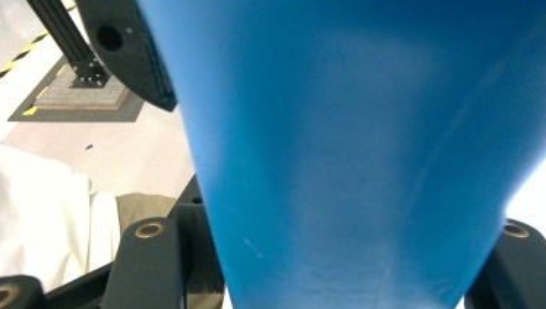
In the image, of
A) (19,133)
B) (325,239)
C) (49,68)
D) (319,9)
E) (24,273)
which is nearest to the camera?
(319,9)

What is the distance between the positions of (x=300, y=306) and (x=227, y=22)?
0.06m

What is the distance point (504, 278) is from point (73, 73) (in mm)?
2078

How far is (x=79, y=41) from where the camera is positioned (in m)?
1.54

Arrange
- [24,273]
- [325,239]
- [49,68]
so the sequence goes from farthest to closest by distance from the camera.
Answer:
1. [49,68]
2. [24,273]
3. [325,239]

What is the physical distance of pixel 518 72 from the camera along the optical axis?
3.5cm

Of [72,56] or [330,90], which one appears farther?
[72,56]

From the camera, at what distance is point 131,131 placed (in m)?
1.41

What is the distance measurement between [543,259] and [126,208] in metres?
0.42

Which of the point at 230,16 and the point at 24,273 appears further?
the point at 24,273

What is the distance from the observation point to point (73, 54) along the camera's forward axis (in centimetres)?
155.5

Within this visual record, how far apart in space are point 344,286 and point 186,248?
39 millimetres

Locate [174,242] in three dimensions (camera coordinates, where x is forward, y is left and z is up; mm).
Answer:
(71, 22, -20)

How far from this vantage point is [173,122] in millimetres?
1421

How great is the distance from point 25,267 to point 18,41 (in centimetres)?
235.5

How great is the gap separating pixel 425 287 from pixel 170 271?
0.166 ft

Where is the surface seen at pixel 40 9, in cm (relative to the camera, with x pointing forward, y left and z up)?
(138.2, 99.4, 62.0)

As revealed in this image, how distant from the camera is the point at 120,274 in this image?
0.06 meters

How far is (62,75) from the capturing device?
5.715 ft

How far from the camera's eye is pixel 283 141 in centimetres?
4.1

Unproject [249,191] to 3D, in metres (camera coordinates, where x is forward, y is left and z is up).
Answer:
(0.049, 0.004, -0.006)

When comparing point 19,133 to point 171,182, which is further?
point 19,133

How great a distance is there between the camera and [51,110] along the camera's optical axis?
61.24 inches
